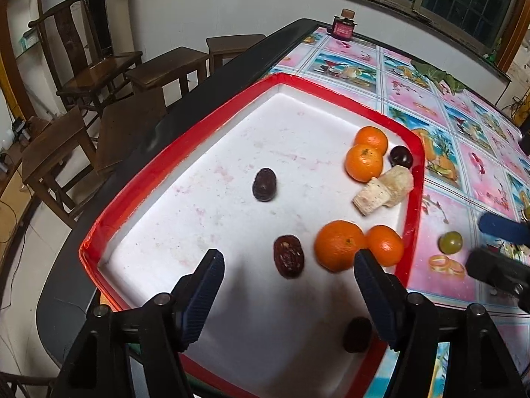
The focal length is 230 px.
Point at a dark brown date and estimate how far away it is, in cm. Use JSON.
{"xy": [288, 254], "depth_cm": 14.8}
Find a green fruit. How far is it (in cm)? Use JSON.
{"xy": [451, 243], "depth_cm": 18.0}
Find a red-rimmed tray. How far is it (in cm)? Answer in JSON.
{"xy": [267, 346], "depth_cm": 12.5}
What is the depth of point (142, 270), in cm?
13.6
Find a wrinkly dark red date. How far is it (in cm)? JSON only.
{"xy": [357, 336], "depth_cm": 12.4}
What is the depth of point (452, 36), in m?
0.843
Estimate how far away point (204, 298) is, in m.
0.084
